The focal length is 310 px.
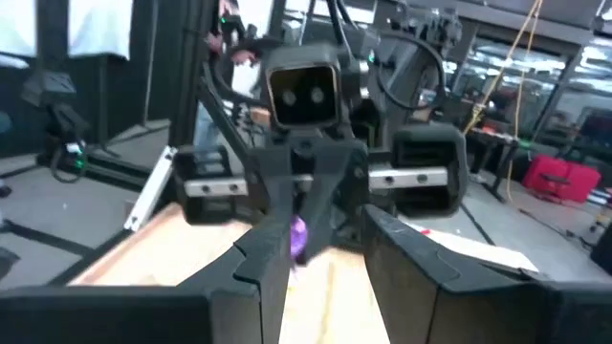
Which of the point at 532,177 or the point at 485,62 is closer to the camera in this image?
the point at 485,62

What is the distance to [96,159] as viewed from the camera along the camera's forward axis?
640mm

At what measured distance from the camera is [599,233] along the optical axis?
133.41 inches

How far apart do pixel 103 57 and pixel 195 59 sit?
2.540 m

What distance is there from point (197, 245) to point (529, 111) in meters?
4.705

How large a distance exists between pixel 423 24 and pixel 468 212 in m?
3.447

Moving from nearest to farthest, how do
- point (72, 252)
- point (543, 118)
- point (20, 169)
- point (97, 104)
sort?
point (72, 252), point (20, 169), point (97, 104), point (543, 118)

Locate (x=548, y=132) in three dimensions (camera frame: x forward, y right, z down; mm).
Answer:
(3976, 3169, -488)

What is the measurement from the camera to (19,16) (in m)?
1.691

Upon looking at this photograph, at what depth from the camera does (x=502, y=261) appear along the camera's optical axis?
0.665 meters

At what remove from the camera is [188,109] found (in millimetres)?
526

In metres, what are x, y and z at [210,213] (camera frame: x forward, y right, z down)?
(0.227, -0.069, 0.032)

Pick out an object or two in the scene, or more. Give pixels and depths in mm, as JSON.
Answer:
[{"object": "purple trinket", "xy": [298, 234], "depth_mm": 127}]

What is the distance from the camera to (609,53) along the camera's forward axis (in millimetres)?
3643

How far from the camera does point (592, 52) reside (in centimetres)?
367.1

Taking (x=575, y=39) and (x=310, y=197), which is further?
(x=575, y=39)

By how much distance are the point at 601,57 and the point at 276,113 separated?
16.853 ft

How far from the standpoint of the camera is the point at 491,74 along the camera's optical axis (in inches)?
153.49
